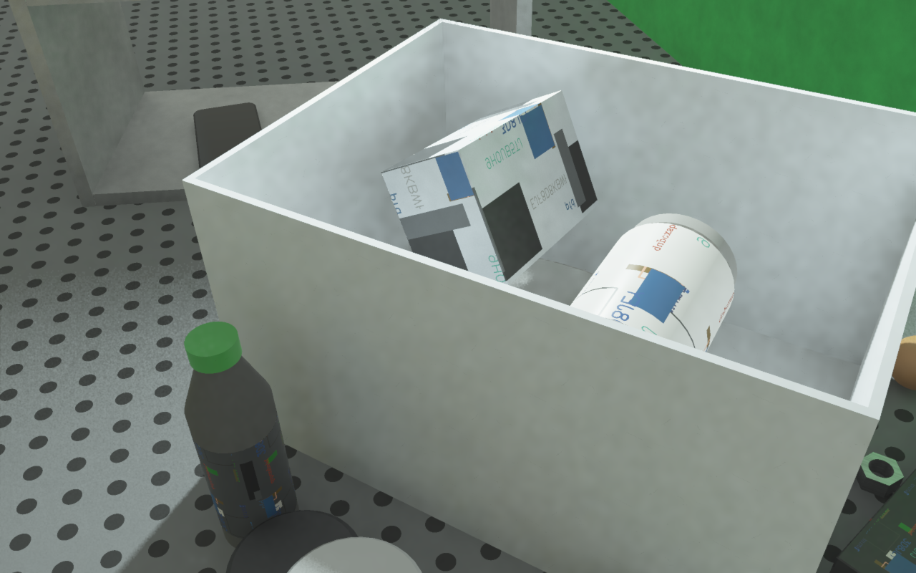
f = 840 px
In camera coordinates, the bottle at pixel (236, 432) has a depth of 0.49 m.
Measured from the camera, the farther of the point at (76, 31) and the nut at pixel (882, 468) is the point at (76, 31).
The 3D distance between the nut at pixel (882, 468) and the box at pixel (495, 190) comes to 0.34 m.
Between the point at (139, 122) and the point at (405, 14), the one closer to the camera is the point at (139, 122).
